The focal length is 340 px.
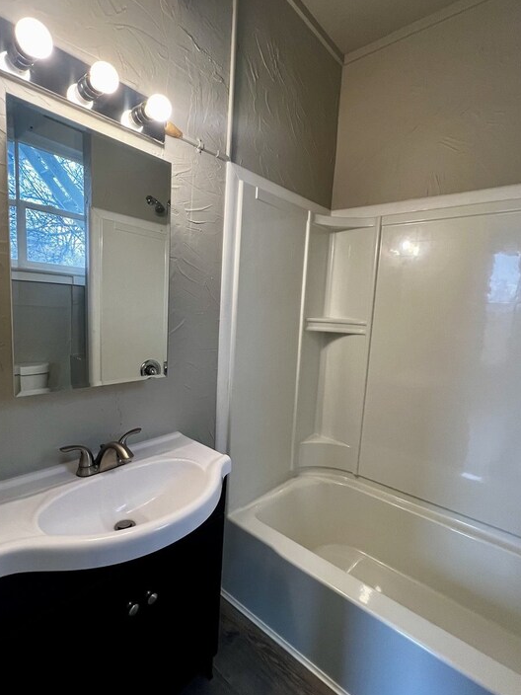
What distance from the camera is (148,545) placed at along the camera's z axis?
804 millimetres

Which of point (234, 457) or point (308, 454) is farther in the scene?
point (308, 454)

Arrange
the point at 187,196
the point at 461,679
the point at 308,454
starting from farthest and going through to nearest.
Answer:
1. the point at 308,454
2. the point at 187,196
3. the point at 461,679

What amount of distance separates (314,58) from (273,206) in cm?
84

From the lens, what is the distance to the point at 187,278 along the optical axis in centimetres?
133

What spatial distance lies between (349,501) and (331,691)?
819mm

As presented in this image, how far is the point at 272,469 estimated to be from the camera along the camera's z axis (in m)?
1.81

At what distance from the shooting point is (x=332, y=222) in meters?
1.90

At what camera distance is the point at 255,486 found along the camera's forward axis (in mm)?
1706

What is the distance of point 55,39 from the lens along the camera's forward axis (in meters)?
0.94

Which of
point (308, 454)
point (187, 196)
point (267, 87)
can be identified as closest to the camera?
point (187, 196)

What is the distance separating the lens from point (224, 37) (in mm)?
1340

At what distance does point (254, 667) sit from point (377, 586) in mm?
689

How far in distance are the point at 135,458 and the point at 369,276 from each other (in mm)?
1452

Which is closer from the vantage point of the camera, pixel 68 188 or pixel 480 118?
pixel 68 188

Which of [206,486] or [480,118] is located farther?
[480,118]

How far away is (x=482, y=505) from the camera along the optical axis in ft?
5.08

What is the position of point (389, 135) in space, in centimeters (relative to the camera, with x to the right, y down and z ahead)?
(67, -110, 176)

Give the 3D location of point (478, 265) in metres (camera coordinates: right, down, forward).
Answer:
(0.99, -0.38, 1.52)

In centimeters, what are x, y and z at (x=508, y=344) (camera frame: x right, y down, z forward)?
(109, -2, 146)

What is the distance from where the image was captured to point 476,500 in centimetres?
156

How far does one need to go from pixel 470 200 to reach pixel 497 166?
0.17 m

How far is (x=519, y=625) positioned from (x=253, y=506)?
122cm
